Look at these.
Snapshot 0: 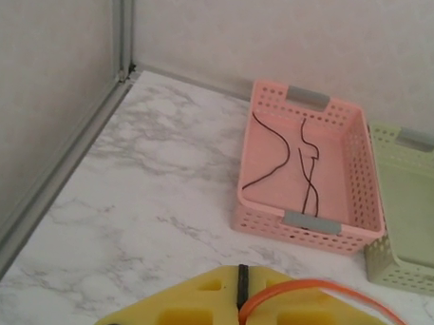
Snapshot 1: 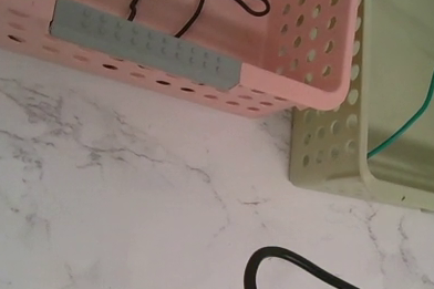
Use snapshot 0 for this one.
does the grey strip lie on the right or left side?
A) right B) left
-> A
